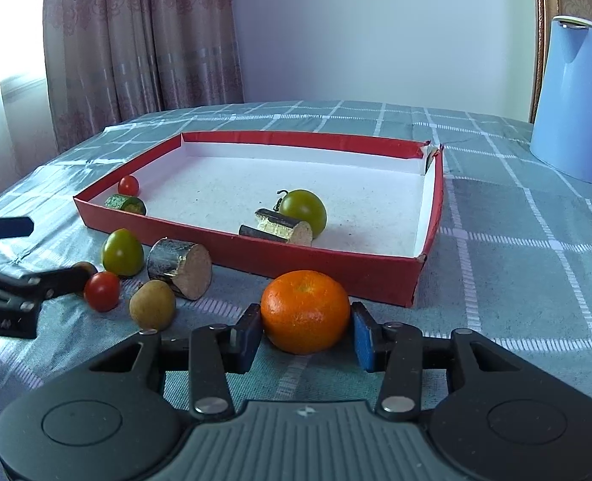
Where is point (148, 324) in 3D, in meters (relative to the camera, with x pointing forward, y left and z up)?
(0.158, 0.082, -0.046)

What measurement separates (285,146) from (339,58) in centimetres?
94.8

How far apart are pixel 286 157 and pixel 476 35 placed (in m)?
0.921

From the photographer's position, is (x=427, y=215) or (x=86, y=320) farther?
(x=427, y=215)

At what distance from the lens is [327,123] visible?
493 millimetres

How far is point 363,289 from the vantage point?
0.570 ft

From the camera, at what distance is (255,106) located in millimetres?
668

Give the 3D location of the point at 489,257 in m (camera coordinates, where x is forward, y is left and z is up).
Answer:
(0.199, -0.139, -0.012)

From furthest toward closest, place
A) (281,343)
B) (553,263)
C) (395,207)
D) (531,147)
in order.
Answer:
(531,147)
(395,207)
(553,263)
(281,343)

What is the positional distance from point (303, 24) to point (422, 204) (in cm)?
115.6

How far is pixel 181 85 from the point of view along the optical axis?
3.484 ft

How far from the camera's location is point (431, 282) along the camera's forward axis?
0.186 metres

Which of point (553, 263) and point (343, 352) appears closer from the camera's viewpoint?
point (343, 352)

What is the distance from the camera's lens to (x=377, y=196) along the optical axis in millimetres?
277

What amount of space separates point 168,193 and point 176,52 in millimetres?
1002

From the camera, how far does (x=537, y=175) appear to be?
0.309 meters

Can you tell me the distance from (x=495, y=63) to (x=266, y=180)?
0.968 meters

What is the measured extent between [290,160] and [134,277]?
217 millimetres

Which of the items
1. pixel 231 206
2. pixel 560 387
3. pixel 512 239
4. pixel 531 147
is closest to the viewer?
pixel 560 387

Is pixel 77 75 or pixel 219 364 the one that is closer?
pixel 219 364

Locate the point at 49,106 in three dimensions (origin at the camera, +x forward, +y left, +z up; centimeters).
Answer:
(68.6, 75.7, 40.5)

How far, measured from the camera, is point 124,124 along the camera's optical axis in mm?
661

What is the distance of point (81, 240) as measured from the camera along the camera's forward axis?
259 mm
